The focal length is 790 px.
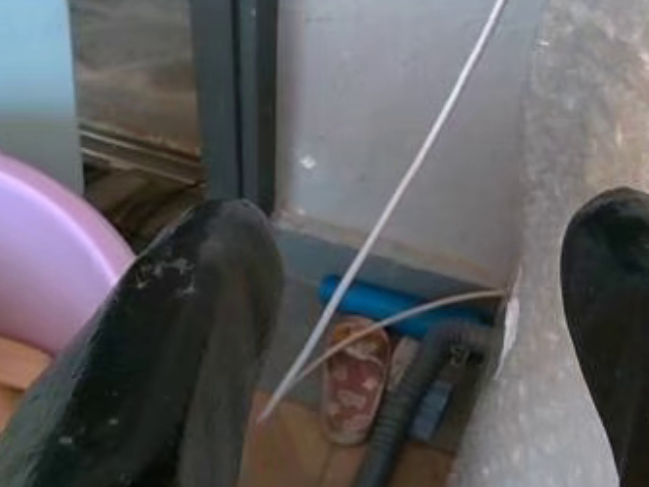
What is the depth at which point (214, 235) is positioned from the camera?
86mm

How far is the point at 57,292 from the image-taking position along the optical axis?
1.241 feet

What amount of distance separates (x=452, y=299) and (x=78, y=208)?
2.244 ft

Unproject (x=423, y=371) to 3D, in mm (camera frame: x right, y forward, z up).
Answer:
(117, 925, -148)

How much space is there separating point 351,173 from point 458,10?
0.248m

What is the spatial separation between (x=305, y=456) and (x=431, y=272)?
0.266 meters

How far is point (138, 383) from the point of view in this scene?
64 millimetres

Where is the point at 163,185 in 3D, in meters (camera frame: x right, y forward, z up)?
(-0.230, 1.161, 0.085)

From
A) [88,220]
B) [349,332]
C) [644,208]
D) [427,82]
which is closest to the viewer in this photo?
[644,208]

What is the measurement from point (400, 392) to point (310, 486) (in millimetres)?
147

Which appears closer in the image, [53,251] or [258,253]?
[258,253]

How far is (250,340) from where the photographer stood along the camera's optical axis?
89mm

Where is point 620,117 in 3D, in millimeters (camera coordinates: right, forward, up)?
(70, 180, 30)

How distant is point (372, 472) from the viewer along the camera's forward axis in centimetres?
89.3

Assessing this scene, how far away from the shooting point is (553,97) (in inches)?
8.17

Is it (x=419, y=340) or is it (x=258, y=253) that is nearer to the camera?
(x=258, y=253)

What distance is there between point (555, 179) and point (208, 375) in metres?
0.169

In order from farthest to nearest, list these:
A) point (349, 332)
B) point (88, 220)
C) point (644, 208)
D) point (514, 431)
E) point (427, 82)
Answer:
point (349, 332)
point (427, 82)
point (88, 220)
point (514, 431)
point (644, 208)

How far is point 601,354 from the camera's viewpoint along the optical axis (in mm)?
92

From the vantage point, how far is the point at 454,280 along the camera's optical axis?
97.9 cm

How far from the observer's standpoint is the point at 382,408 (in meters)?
0.928

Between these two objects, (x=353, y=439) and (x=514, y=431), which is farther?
(x=353, y=439)
